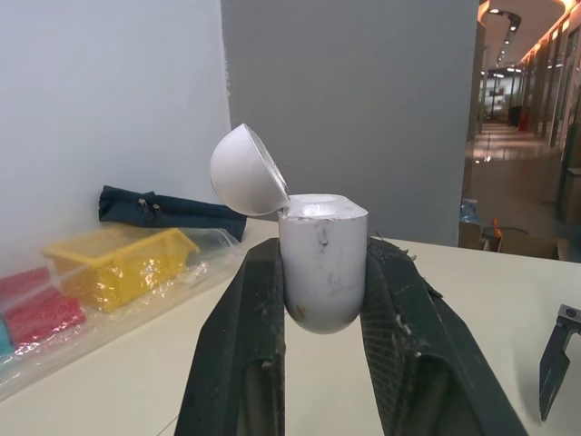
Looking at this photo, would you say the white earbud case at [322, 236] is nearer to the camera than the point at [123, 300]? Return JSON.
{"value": true}
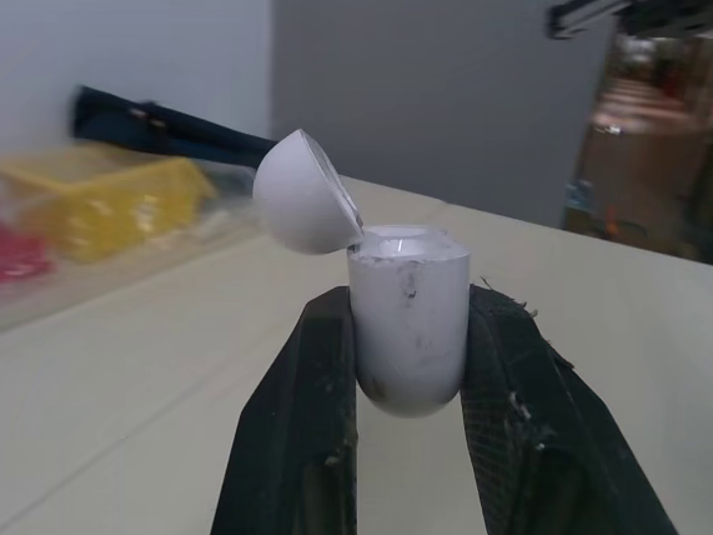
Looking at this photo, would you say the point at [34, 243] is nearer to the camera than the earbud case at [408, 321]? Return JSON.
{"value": false}
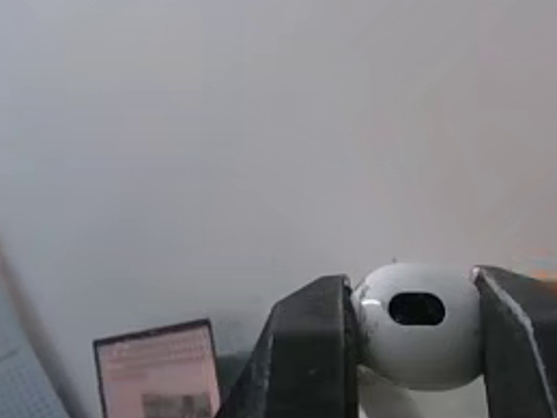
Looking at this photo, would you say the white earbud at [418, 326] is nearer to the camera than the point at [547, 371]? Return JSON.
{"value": false}
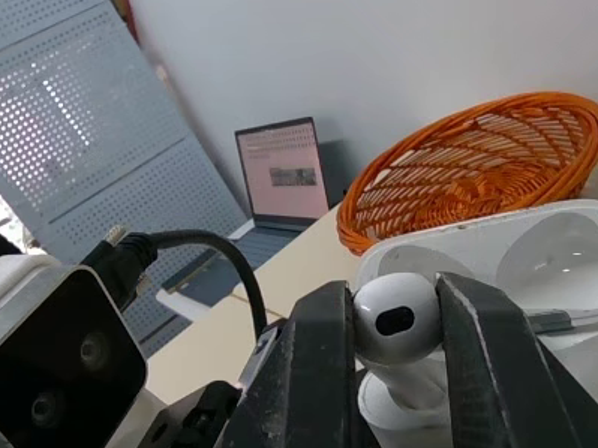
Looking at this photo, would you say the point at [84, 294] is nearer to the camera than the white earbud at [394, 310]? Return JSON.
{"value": false}
